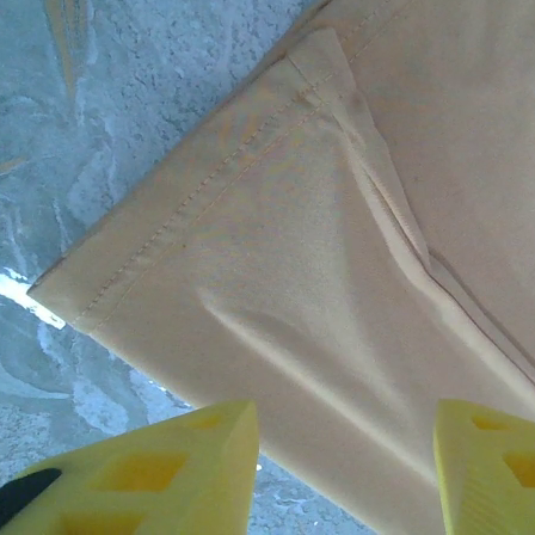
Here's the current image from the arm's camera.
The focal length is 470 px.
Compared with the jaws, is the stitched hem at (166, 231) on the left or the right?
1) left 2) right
1)
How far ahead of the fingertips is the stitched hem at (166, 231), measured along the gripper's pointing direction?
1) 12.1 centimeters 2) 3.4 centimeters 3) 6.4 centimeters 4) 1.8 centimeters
3)
